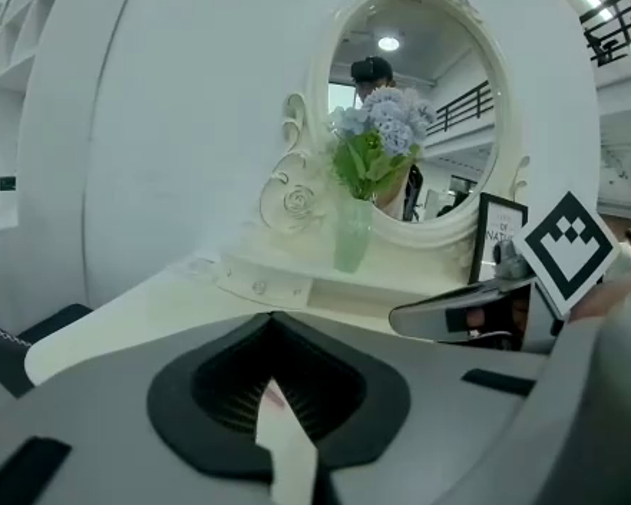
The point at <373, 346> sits 0.08 m from the camera.
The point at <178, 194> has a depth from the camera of 0.49 m.
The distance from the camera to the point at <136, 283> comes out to 0.56 m.
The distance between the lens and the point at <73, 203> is 0.42 m.
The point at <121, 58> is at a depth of 0.33 m.
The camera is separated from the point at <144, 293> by 0.30 m.
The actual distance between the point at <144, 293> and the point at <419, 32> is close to 0.87 m.
